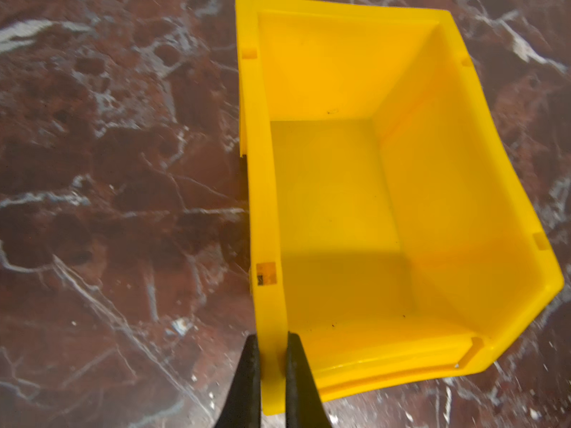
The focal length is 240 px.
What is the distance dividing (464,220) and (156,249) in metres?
0.189

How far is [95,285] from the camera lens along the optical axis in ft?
0.495

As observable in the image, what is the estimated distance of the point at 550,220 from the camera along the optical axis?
0.234 m

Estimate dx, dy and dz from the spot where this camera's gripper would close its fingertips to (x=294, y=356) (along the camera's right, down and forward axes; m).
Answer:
(0.009, -0.007, -0.016)

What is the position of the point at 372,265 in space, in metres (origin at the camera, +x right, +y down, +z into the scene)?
(0.060, 0.034, 0.172)

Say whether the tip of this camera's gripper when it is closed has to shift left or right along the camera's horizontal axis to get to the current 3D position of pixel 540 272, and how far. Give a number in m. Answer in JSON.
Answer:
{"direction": "right", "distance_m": 0.114}

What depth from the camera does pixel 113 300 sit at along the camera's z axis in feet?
0.499

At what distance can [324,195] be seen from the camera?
17.6 cm

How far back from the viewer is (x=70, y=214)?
15.2 centimetres

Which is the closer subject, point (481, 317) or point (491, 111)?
point (481, 317)

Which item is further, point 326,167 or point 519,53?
point 519,53

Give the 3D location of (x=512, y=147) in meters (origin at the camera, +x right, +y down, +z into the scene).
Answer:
(0.211, -0.058, 0.235)

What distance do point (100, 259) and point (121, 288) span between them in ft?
0.076

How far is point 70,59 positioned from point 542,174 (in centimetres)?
40.8

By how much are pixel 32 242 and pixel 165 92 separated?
12.9 cm

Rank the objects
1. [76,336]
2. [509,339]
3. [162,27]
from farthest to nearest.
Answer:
1. [162,27]
2. [76,336]
3. [509,339]

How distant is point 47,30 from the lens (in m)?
0.162

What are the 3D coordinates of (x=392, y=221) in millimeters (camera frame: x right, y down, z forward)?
(79, 5, 183)

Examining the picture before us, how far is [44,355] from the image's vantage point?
0.141 meters

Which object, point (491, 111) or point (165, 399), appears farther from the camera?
point (491, 111)

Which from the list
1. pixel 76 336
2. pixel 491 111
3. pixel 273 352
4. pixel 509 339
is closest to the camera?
pixel 273 352

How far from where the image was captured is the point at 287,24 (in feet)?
0.397

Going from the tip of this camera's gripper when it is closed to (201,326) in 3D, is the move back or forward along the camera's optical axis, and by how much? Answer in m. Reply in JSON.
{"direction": "forward", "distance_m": 0.067}

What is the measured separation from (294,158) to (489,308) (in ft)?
0.443

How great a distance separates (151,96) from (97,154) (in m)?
0.055

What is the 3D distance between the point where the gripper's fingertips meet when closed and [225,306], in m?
0.081

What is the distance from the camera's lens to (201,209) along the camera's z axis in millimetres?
170
